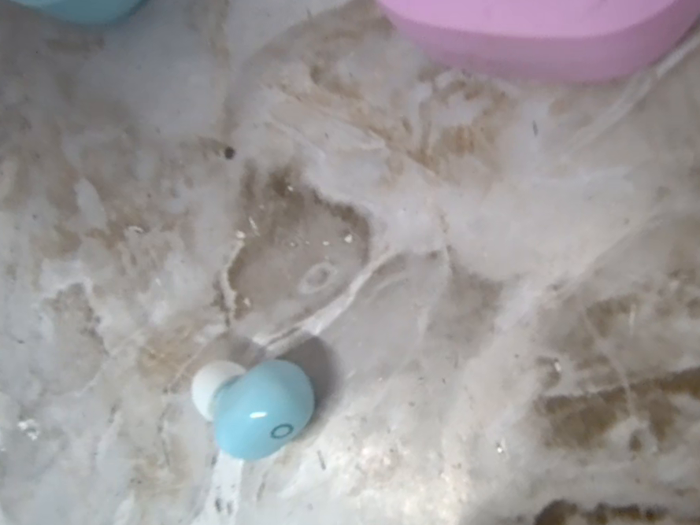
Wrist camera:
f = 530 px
How far is the spot at pixel (132, 265) from me, looking through this camera, in inches?
=> around 5.6 inches
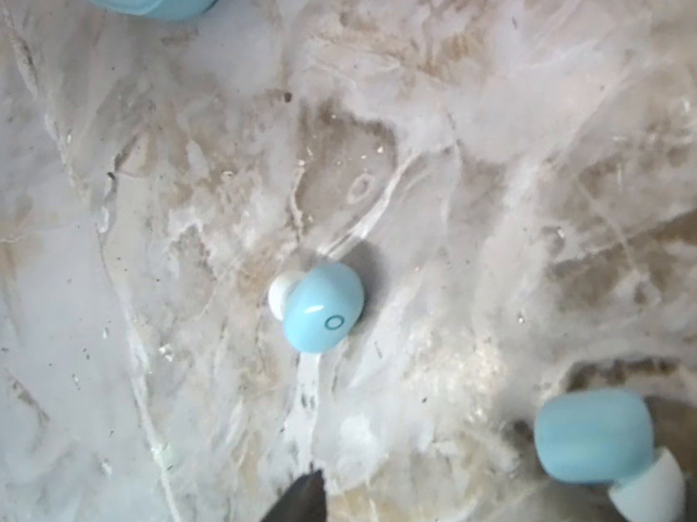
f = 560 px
How far is the spot at pixel (468, 354) from me, looking through this camera, in inches?
=> around 4.8 inches
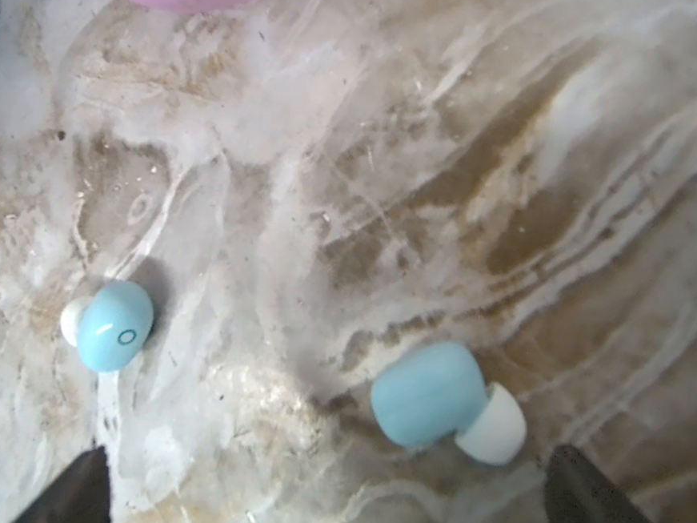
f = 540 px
How far is the spot at pixel (343, 377) from me, looking through this camera, in inches?
=> around 4.8 inches
